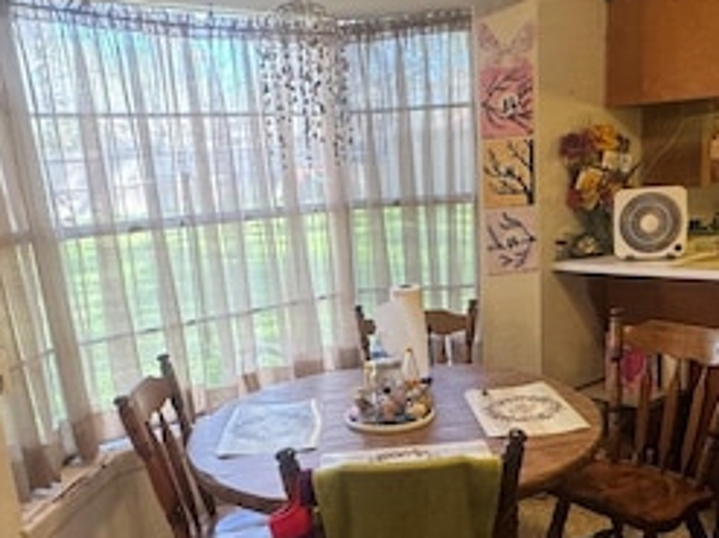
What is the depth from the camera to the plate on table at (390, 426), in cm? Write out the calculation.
Edges: (347, 426), (432, 424)
Real span across the line of sight ≈ 24.2 cm
Apparent span = √((432 - 347)² + (426 - 424)²) = 85 px
Focal length ≈ 710 px
Depth = focal length · real span / apparent span = 710 · 24.2 / 85 = 202.1 cm
